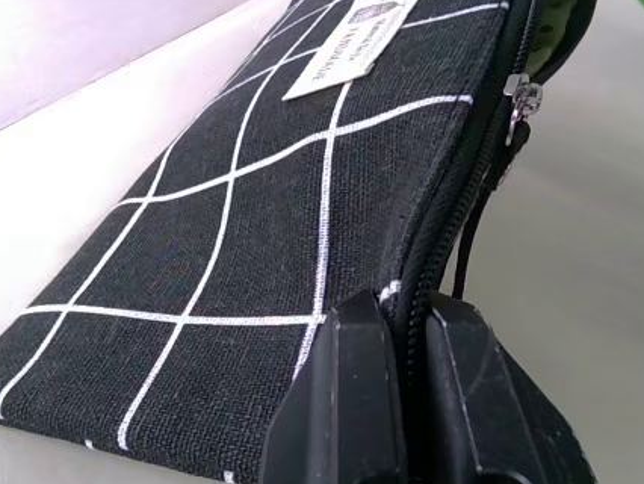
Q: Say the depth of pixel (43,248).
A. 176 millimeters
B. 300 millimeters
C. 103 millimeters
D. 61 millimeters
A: A
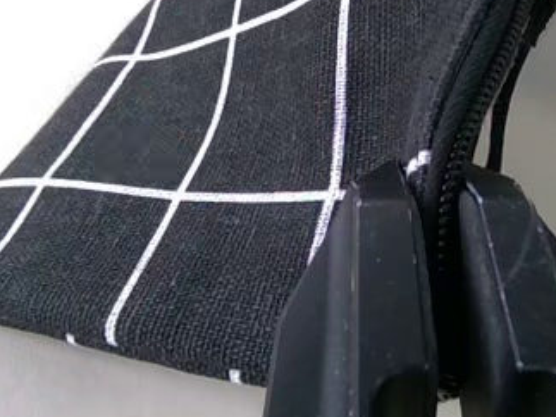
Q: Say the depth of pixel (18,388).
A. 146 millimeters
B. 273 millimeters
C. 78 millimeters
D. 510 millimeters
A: A
